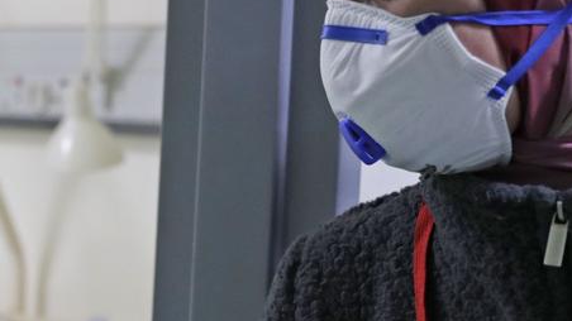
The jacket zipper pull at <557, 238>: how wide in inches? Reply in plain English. Measured across, the jacket zipper pull at <557, 238> comes to 0.4 inches.
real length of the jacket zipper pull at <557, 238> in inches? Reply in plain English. Measured end to end, the jacket zipper pull at <557, 238> is approximately 1.4 inches.
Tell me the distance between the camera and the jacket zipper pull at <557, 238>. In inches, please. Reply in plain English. In this image, the depth of the jacket zipper pull at <557, 238> is roughly 25.9 inches.
